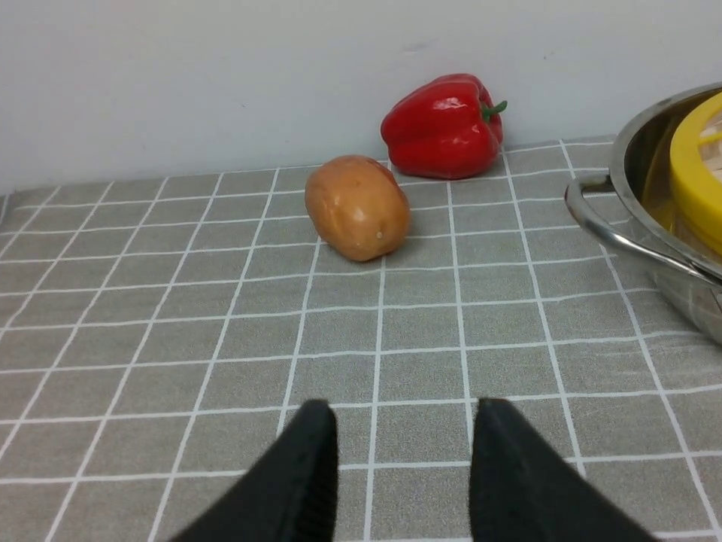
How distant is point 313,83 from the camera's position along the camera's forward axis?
55.3cm

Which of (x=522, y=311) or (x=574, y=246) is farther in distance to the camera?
(x=574, y=246)

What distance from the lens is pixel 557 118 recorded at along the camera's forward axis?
564mm

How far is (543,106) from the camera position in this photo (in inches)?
21.97

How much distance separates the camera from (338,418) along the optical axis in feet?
1.084

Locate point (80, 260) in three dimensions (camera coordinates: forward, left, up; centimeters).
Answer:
(48.8, 19.7, 0.7)

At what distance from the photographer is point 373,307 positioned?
1.321 feet

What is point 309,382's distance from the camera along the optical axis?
35.5 centimetres

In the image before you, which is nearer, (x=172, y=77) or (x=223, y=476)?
(x=223, y=476)

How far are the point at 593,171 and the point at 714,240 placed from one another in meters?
0.209

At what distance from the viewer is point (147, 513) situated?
11.71 inches

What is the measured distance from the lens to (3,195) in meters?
0.603

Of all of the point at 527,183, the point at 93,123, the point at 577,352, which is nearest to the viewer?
the point at 577,352

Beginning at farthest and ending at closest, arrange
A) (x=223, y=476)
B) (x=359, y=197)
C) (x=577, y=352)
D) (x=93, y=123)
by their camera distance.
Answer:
(x=93, y=123), (x=359, y=197), (x=577, y=352), (x=223, y=476)

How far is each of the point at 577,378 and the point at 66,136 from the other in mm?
468

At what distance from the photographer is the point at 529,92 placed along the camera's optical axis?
0.551 meters

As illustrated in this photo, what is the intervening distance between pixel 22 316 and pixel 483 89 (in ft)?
1.162

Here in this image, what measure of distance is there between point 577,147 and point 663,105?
0.413 feet

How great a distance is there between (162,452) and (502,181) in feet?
1.049

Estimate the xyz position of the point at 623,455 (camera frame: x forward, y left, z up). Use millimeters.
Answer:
(295, -116, -81)

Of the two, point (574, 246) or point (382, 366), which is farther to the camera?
point (574, 246)

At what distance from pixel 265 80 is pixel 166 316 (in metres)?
0.229

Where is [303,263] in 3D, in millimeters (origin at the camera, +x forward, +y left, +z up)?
(454, 38, 5)
